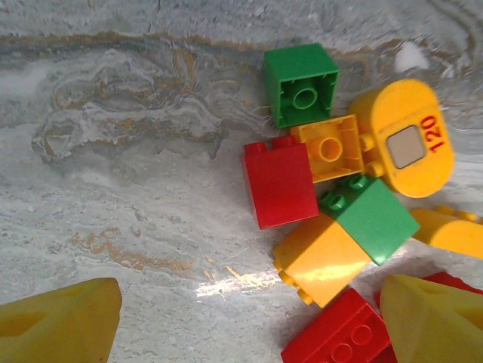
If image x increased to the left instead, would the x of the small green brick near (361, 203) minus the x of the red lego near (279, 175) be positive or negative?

negative

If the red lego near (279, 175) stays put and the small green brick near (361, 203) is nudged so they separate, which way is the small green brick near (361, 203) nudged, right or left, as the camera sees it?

right

